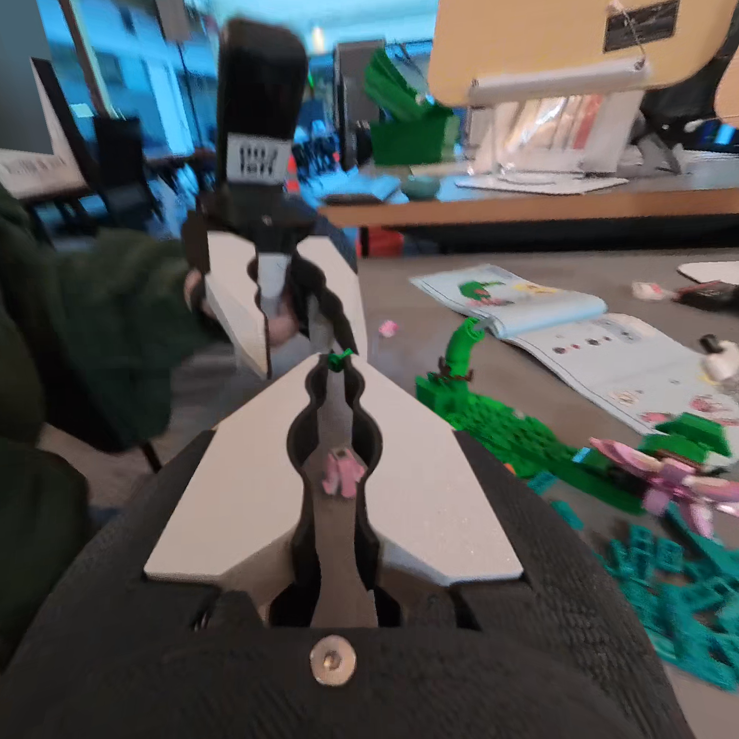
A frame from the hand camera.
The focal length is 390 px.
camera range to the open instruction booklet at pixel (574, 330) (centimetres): 38.2
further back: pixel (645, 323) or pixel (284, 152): pixel (645, 323)
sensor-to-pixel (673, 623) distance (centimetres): 16.1
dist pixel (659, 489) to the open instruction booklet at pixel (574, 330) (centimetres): 22.2
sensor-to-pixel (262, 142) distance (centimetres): 23.6
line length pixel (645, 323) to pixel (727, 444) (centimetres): 22.1
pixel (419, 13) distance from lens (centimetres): 535.7
